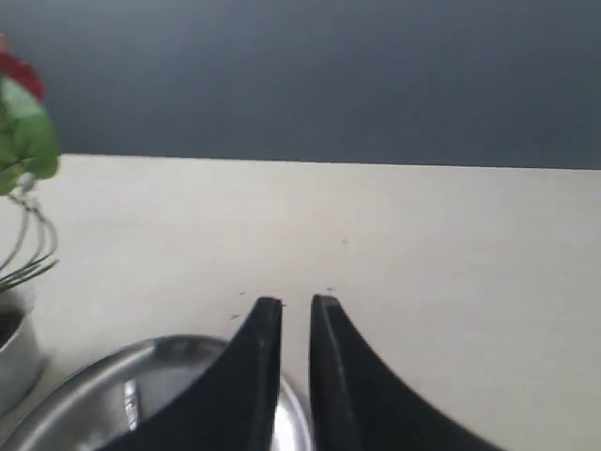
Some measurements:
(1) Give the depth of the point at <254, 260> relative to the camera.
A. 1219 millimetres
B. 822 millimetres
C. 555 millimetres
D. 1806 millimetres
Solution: C. 555 millimetres
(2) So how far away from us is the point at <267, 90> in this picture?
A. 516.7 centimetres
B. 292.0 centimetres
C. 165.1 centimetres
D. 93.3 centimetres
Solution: D. 93.3 centimetres
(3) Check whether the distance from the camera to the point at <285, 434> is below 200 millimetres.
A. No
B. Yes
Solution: A. No
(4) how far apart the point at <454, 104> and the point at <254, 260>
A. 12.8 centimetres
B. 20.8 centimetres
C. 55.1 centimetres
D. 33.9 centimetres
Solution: C. 55.1 centimetres
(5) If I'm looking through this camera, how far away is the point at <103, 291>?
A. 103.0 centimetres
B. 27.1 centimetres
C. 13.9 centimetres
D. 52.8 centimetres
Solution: D. 52.8 centimetres
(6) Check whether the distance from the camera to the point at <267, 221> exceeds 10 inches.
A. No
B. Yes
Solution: B. Yes
